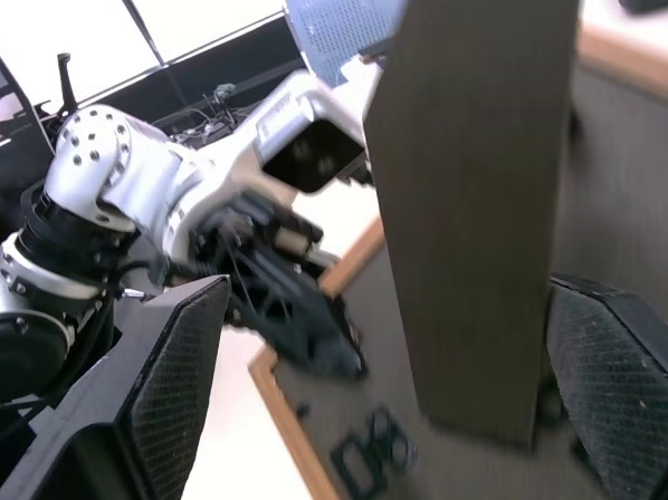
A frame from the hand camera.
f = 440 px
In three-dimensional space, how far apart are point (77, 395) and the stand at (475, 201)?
Roughly 0.080 m.
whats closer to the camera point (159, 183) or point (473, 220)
Point (473, 220), it seems.
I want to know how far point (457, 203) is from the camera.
About 0.095 m from the camera.
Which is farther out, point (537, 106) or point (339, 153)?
Point (339, 153).
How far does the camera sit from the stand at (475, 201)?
The camera is 0.095 m from the stand at (475, 201).
